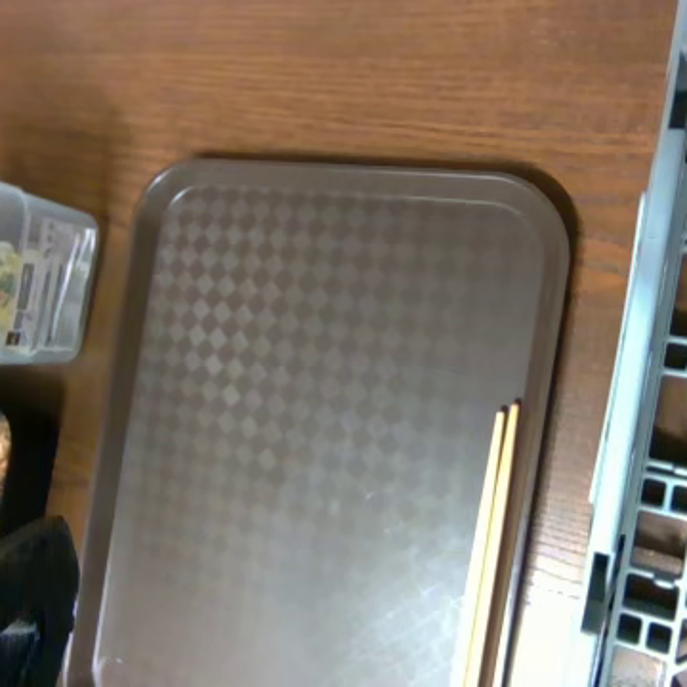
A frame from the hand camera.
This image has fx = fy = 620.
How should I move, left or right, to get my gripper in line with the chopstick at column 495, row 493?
right
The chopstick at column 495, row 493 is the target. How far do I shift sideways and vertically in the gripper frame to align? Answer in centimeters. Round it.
5 right, 14 down
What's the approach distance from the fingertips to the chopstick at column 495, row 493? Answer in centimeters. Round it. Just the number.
20
